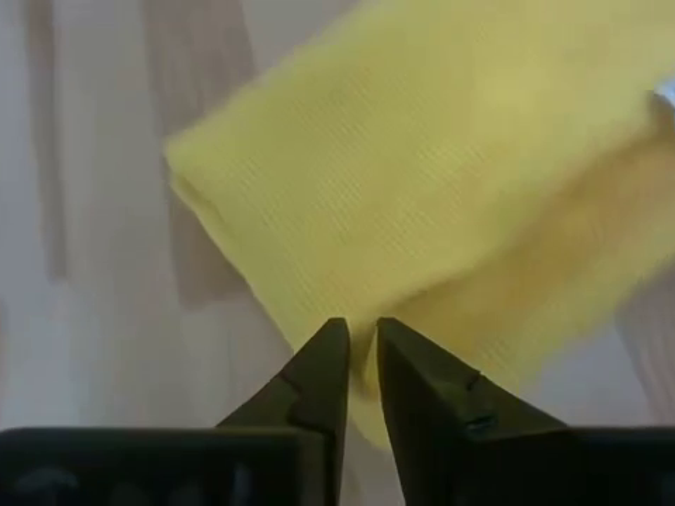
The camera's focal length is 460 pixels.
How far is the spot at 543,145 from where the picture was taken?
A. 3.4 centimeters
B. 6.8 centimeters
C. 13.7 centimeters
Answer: C
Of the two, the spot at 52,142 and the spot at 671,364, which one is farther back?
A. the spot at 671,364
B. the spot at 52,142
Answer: B
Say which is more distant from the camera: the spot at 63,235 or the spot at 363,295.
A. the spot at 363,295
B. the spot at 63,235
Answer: B
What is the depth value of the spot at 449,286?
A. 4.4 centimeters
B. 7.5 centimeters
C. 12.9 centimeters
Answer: C
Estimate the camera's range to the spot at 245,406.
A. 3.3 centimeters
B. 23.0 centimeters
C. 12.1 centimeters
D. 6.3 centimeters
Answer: D
